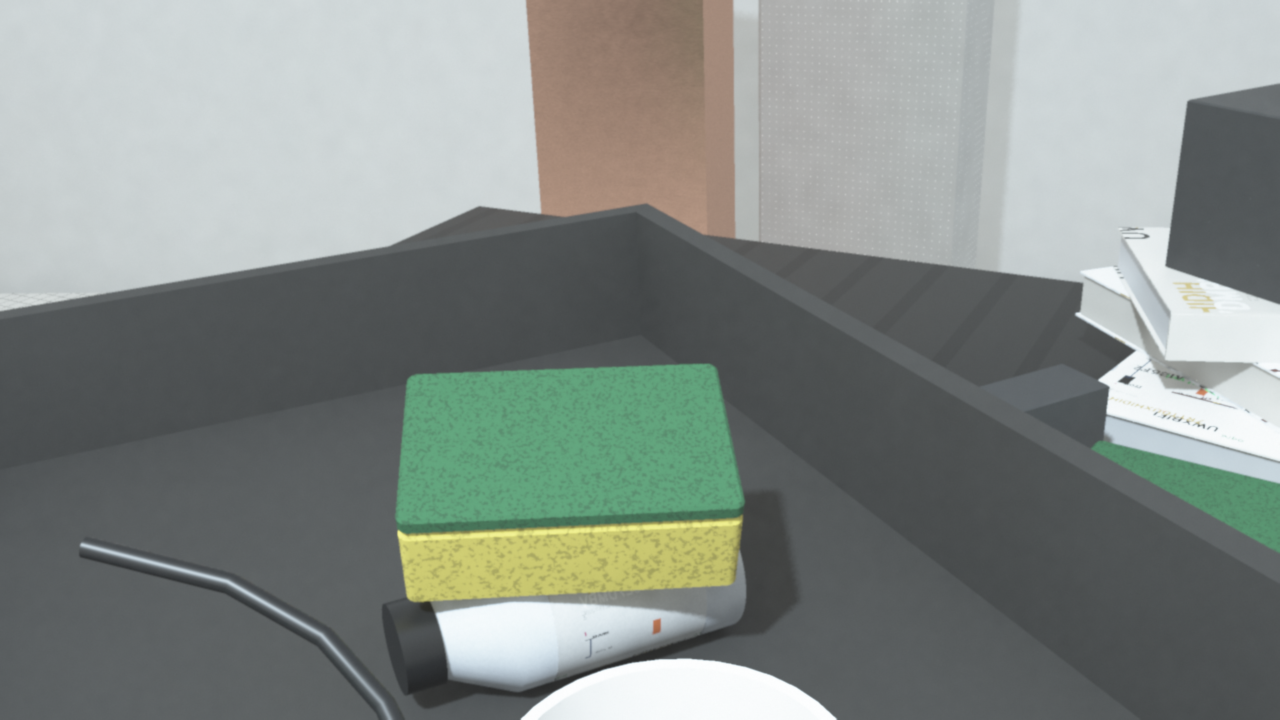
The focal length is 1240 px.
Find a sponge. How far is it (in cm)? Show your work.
Pixel: (567, 482)
Edge pixels: (398, 488), (737, 471)
Span in pixels = sqrt((737 - 398)^2 + (488 - 471)^2) = 339 px
Actual span: about 10.2 cm
Distance = focal length * actual span / span in pixels = 1240 * 10.2 / 339 = 37.3 cm
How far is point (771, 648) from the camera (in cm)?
43.1
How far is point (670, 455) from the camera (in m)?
0.384
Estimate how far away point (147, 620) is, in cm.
46.1
